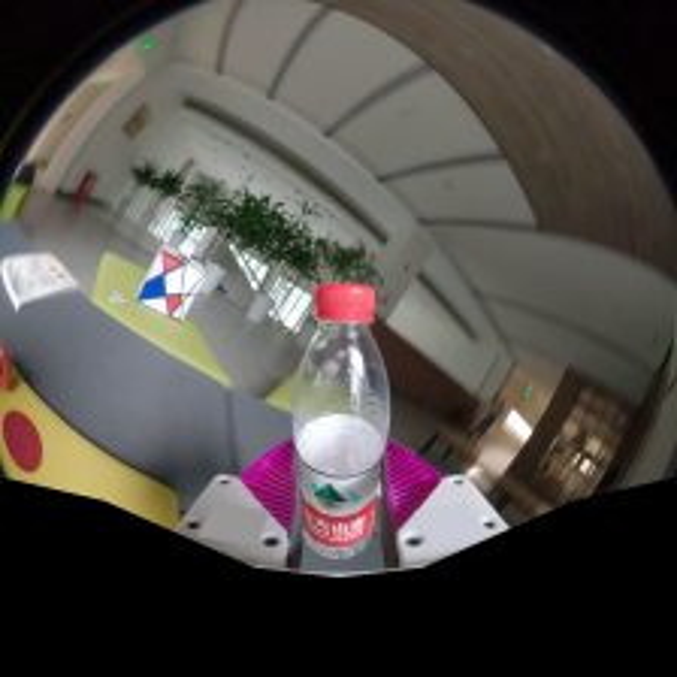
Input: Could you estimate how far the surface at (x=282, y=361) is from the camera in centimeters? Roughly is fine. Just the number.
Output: 296
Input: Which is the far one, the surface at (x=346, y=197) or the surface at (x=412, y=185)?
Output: surface at (x=346, y=197)
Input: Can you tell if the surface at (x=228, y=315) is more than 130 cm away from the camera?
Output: yes
